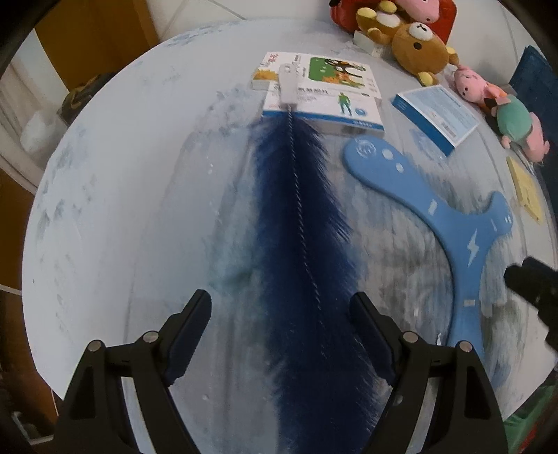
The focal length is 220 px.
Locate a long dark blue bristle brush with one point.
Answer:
(303, 244)

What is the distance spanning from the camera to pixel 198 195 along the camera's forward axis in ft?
0.563

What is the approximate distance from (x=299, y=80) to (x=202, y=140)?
5.12 inches

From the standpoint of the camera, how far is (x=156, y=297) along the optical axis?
0.476ft

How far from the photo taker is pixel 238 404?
0.383 ft

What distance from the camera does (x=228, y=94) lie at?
21.6 cm

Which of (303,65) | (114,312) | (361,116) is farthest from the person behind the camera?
(303,65)

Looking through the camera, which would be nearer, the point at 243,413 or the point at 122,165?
the point at 243,413

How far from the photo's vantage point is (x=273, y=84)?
20.2 cm

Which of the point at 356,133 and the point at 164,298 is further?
the point at 356,133

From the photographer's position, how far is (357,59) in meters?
0.253

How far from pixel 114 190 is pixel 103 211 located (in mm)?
26

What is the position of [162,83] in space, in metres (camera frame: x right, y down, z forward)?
(-0.183, -0.238, 0.242)

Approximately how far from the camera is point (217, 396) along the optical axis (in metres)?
0.119

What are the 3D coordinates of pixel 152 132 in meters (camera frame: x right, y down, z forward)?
(-0.149, -0.121, 0.203)

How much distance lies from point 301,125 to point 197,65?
243 mm

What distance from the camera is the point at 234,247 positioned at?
15.6cm

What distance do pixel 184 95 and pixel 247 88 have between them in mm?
87
